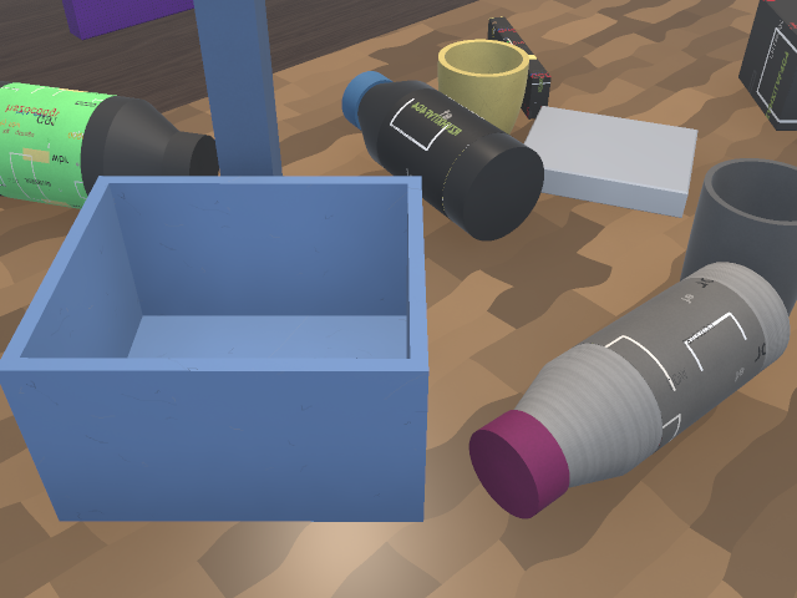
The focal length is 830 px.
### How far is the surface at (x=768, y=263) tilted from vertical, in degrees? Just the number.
1

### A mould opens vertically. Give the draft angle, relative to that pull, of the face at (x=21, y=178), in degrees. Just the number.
4

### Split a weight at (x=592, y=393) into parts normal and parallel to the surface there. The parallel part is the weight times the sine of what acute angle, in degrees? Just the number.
23

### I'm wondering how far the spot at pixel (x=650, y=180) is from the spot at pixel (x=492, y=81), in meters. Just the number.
0.09

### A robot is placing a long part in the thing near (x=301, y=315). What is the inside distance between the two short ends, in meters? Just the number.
0.11

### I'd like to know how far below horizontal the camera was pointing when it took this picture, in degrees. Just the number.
39

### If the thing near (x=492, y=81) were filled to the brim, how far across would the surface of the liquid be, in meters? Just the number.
0.04

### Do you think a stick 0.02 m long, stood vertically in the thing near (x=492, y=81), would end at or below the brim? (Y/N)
Y

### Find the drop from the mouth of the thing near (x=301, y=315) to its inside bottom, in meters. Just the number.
0.06

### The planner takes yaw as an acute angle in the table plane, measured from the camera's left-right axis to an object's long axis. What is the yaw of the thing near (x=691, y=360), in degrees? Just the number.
38

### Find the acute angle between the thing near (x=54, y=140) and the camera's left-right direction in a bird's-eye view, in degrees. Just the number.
15

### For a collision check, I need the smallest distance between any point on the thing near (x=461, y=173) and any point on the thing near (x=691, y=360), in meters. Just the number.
0.09

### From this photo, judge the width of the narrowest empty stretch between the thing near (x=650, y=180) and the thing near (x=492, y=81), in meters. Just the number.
0.01

